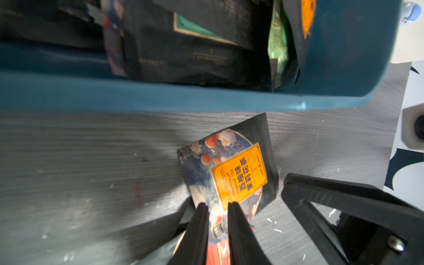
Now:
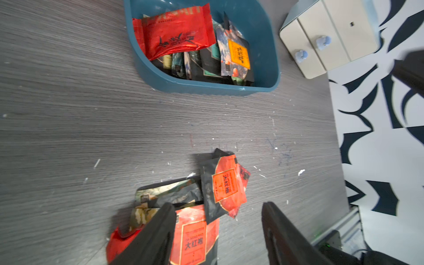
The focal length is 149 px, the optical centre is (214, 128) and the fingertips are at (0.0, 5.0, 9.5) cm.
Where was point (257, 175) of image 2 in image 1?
[270, 231]
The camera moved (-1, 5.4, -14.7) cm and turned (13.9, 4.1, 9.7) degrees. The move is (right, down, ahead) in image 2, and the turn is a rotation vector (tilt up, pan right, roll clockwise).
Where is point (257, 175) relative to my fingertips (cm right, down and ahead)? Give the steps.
In image 1: (270, 231)
Lens distortion: small
Corrected for the turn = (270, 231) rotated by (-13.9, -4.1, -9.7) degrees = (292, 278)
Parallax in y = 278 - 175 = 103 px
Pixels from centre = 278 - 128 = 150 px
Depth = (focal length * move down - pixels from centre * move ahead) / parallax = (149 * 5.4 - 150 * (-14.7)) / 103 = (804.6 - (-2205)) / 103 = 3009.6 / 103 = 29.2 cm
Right of the camera ≈ 8.4 cm
Down from the camera ≈ 8.6 cm
Offset = (right, down, depth) - fingertips = (8.4, 8.6, 29.2) - (0.0, 5.0, 9.5) = (8.4, 3.6, 19.7) cm
Between the fingers? no
